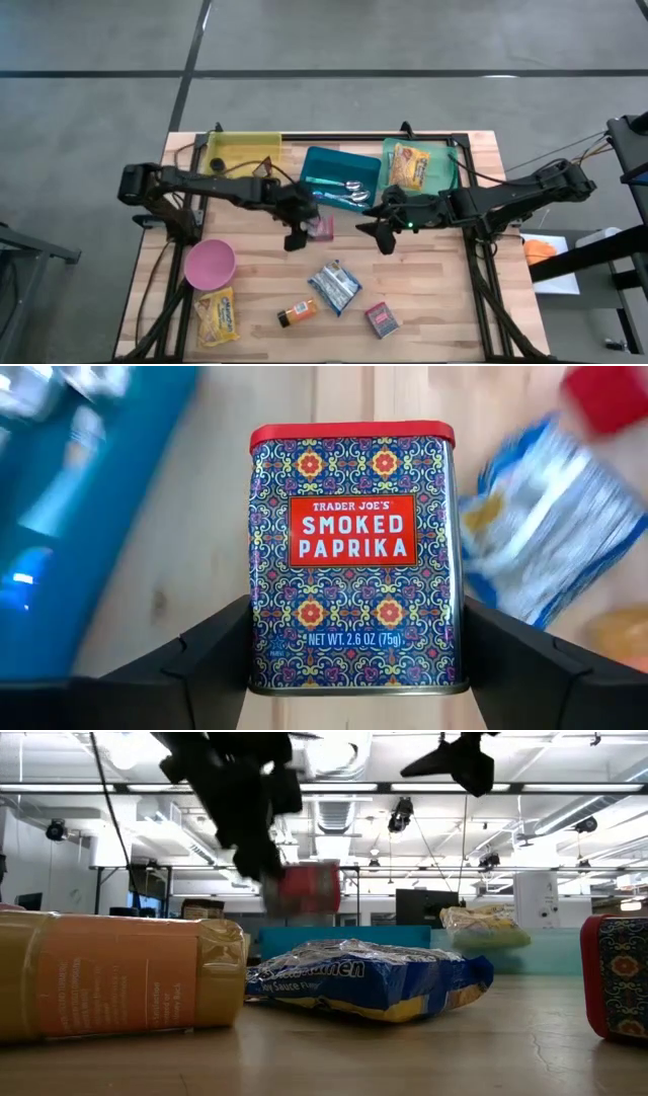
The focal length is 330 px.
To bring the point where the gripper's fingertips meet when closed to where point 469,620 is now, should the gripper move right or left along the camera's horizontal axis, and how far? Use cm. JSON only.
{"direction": "right", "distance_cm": 3.0}

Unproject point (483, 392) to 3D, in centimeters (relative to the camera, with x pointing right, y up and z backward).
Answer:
(12.5, 12.7, -25.9)

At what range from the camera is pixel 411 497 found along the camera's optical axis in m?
0.09

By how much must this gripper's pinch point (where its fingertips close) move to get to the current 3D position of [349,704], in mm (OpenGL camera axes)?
(3, -71, -82)

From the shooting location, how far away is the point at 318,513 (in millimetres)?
93

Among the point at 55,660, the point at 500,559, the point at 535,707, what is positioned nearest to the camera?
the point at 535,707

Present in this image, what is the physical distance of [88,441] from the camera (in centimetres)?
18.8

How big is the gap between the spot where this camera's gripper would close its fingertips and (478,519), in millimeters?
120

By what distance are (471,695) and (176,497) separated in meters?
0.22

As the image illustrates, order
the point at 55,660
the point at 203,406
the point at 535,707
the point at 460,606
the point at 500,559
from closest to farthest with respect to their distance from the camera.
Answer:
1. the point at 535,707
2. the point at 460,606
3. the point at 55,660
4. the point at 500,559
5. the point at 203,406

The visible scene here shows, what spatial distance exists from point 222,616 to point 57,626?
0.11 meters

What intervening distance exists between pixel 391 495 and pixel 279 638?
5.0 cm

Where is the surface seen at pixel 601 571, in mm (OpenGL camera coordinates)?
(178, -13, -210)

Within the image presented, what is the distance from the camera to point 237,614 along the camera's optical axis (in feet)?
0.29

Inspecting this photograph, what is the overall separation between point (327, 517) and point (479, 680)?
61 millimetres

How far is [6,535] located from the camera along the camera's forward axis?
0.580 ft

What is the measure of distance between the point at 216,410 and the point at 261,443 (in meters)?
0.15

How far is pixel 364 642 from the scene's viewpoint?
8.7cm

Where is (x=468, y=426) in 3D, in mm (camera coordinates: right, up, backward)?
(108, 96, -250)

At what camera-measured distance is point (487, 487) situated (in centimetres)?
20.6

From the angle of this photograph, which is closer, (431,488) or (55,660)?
(431,488)

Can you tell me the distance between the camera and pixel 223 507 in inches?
8.03

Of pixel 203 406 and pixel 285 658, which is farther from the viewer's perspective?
pixel 203 406

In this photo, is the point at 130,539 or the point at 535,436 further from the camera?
the point at 535,436

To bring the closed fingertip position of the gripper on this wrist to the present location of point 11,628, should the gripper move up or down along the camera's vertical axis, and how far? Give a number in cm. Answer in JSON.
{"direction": "down", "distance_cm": 2.0}

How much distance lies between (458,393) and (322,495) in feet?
0.72

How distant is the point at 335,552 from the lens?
0.300ft
